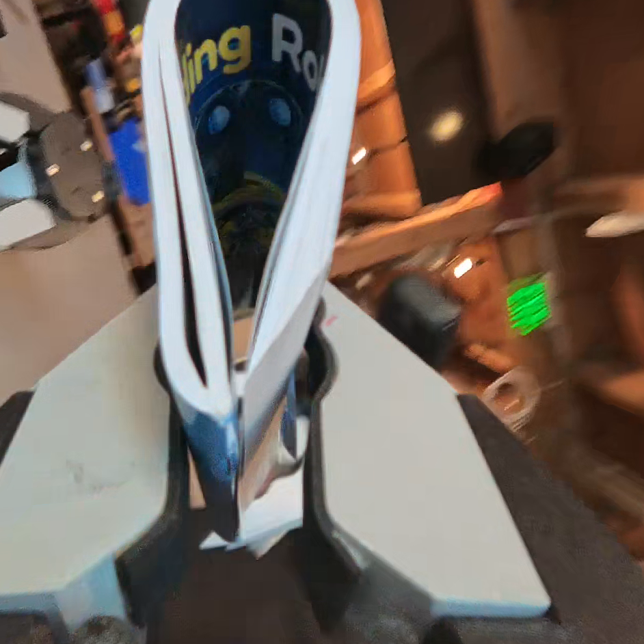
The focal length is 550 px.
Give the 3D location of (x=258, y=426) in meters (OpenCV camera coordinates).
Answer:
(-0.011, 0.018, 0.090)

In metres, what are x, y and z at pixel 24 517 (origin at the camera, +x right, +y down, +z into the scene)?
(-0.039, 0.026, 0.067)

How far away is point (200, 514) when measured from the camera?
0.34m

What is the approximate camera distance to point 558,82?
3.78 meters

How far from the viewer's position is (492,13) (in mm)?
3569

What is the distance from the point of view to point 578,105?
3730 mm

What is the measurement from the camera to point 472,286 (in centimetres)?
514.4

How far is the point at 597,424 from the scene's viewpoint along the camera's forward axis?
14.475 feet

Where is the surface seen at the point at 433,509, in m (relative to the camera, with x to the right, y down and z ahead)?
(0.014, 0.025, 0.076)

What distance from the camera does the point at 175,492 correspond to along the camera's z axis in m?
0.07

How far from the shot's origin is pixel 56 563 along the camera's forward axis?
6.2 centimetres

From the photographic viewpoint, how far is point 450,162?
368.7 cm
